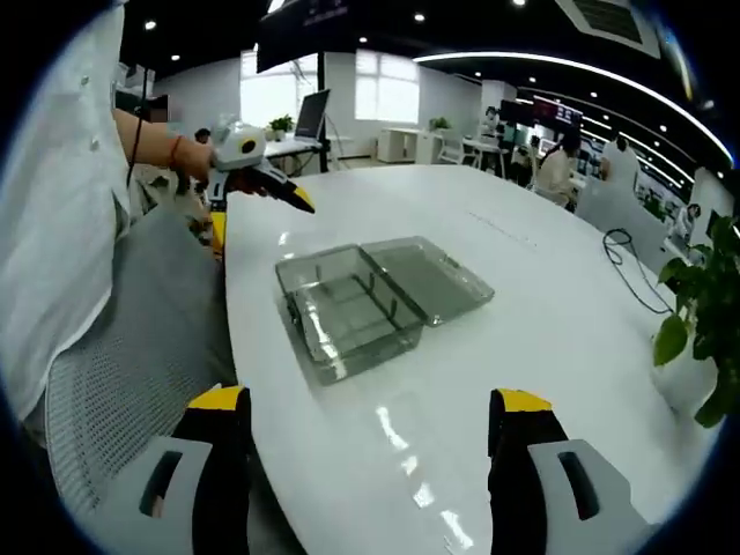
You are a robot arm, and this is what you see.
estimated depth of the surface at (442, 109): 180.1 inches.
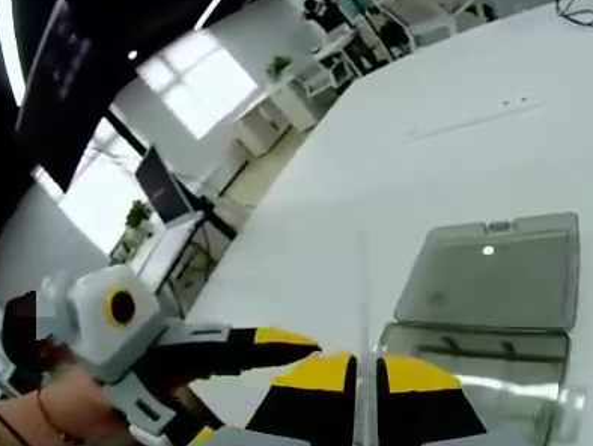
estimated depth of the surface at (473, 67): 22.8 inches.
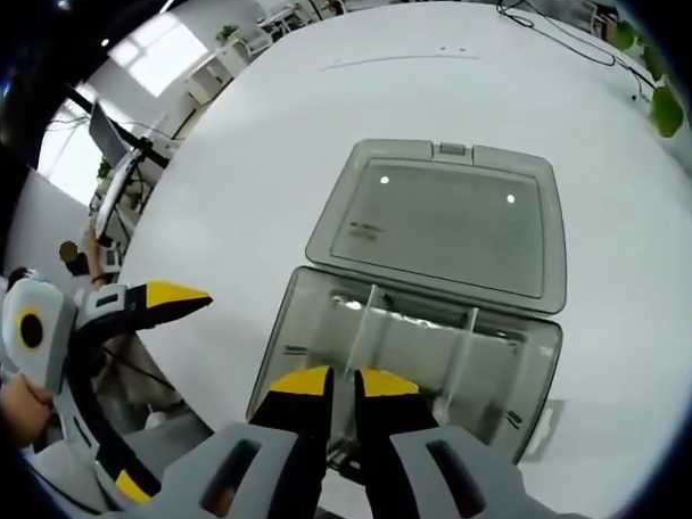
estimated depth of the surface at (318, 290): 6.4 inches.
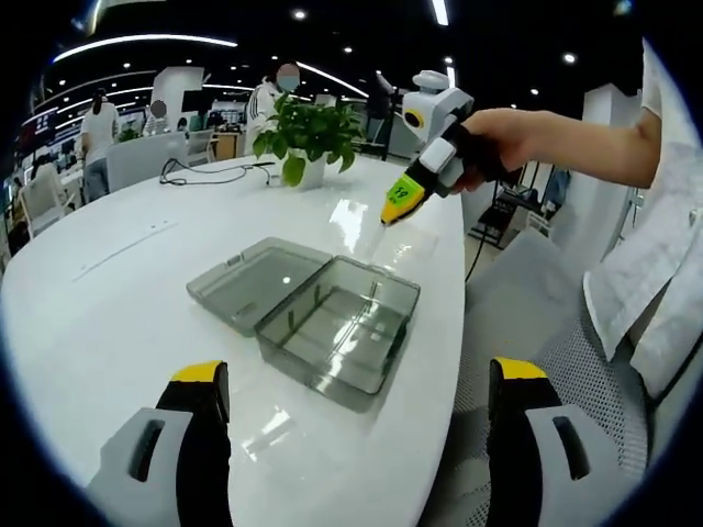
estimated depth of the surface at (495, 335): 9.6 inches.
